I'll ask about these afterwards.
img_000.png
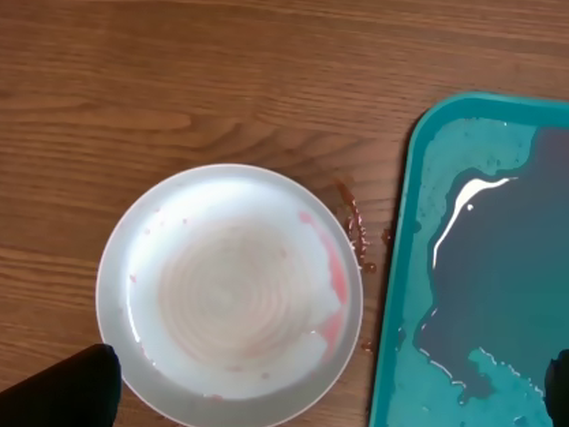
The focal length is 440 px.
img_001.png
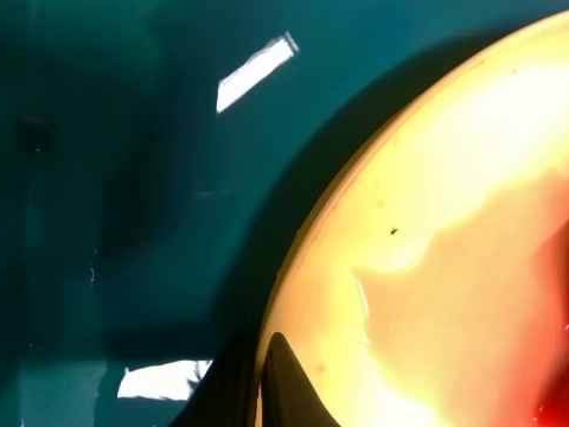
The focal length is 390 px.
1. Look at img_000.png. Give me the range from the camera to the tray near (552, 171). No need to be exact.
approx. 306 mm
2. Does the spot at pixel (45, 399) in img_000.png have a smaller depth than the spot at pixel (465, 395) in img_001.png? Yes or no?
yes
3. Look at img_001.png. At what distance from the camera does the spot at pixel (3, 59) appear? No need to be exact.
approx. 71 mm
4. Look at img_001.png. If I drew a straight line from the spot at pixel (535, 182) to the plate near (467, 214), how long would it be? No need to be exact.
approx. 24 mm
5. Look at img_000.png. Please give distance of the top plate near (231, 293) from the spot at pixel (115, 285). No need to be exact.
approx. 83 mm
